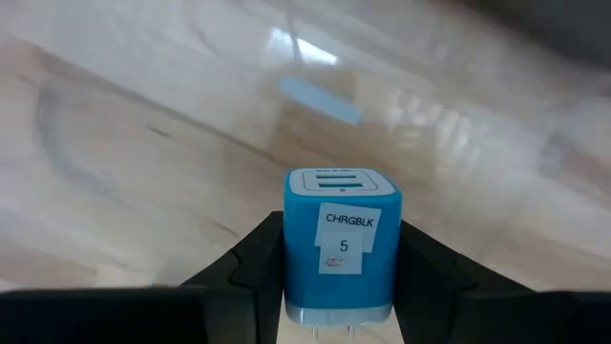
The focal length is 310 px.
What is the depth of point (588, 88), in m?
0.132
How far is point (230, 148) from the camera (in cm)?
14.7
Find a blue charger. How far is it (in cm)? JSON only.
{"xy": [342, 201], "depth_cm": 7.9}
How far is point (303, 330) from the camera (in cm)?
17.3
